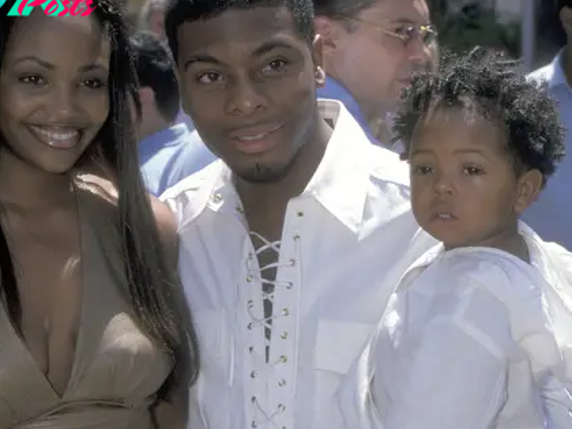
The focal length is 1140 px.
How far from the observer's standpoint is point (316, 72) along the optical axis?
259 cm

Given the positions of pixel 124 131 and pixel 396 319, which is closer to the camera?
pixel 396 319

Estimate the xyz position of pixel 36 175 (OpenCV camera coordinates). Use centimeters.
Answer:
(-56, -9, 255)

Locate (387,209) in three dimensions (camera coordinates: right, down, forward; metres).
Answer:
(0.21, -0.01, 2.40)

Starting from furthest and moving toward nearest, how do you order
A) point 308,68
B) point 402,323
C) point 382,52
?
point 382,52 → point 308,68 → point 402,323

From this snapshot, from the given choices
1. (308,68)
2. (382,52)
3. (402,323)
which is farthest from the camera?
(382,52)

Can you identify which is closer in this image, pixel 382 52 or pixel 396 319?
pixel 396 319

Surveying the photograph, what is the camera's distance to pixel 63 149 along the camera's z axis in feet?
7.88

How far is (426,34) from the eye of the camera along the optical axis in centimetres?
377

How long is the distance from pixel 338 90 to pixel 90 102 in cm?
125

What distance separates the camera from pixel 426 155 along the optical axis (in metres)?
2.16

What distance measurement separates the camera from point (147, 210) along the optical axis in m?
2.57

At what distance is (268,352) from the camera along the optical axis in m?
2.33

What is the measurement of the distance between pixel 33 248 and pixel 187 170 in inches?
65.3

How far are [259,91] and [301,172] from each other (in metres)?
0.25

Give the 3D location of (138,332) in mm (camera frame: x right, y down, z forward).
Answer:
(-320, 256, 2467)

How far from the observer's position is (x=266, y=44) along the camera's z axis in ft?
7.70

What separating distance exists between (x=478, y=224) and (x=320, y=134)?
560 millimetres

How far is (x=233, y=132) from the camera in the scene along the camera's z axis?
237 cm

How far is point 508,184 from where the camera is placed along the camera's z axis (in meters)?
2.14

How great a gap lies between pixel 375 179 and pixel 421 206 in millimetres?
320

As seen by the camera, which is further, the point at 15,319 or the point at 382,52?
the point at 382,52

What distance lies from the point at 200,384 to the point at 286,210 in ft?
1.37
